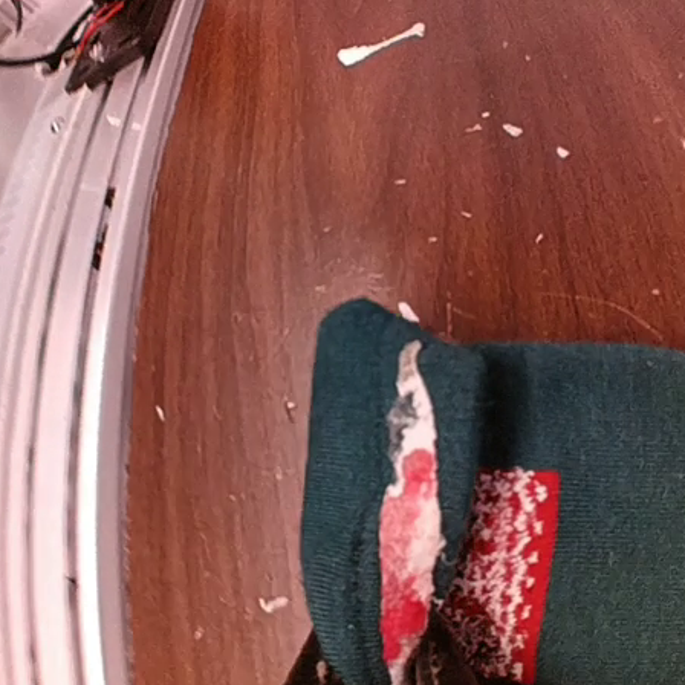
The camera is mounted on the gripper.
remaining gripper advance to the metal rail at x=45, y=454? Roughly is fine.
7 cm

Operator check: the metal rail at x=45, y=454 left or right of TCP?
left

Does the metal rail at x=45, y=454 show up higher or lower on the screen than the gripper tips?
higher

